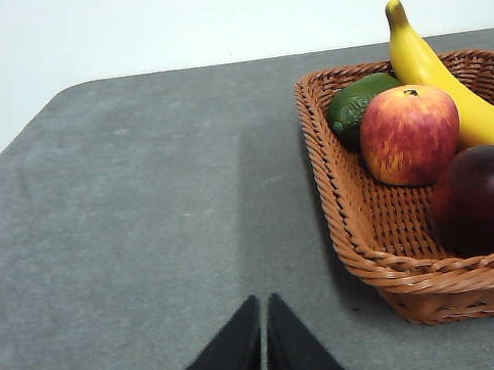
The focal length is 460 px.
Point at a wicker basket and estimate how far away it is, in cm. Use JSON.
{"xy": [383, 241], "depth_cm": 30.1}
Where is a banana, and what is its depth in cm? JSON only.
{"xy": [485, 124], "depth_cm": 34.1}
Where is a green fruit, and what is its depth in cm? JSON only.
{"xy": [349, 104], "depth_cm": 38.0}
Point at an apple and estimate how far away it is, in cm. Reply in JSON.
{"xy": [410, 124], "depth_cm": 31.4}
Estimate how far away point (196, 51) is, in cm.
69.5
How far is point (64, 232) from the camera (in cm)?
36.9
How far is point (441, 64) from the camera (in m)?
0.392
